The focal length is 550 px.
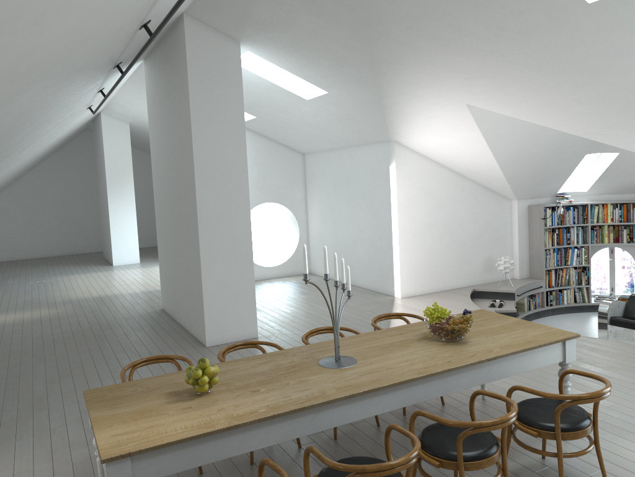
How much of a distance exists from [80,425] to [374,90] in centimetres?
507

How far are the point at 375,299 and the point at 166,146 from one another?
414 centimetres

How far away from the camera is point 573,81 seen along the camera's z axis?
5.33 metres

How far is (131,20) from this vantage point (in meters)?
4.57

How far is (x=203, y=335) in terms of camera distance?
7.07 m

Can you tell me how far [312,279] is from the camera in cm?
1131

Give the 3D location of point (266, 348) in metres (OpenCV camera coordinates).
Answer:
(-0.62, 1.56, 6.79)

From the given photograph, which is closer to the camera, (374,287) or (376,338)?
(376,338)

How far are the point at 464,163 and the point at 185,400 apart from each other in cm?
688

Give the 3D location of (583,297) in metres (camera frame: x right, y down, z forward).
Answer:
(5.00, 1.42, 10.31)

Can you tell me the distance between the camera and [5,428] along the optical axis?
4859 mm

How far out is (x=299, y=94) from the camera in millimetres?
8313

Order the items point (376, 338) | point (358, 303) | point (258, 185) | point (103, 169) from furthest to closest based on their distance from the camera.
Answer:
1. point (103, 169)
2. point (258, 185)
3. point (358, 303)
4. point (376, 338)

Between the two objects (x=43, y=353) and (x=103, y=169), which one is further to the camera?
(x=103, y=169)

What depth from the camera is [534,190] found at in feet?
32.7

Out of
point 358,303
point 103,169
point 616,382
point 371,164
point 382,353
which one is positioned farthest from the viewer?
point 103,169

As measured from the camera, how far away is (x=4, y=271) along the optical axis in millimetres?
15048

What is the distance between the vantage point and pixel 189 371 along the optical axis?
3.32m

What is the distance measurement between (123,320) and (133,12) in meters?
5.65

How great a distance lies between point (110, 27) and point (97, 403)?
272cm

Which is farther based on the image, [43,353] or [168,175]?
[168,175]

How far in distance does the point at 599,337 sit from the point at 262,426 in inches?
285

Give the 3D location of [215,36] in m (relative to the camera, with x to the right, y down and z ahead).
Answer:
(-1.27, -2.31, 6.87)
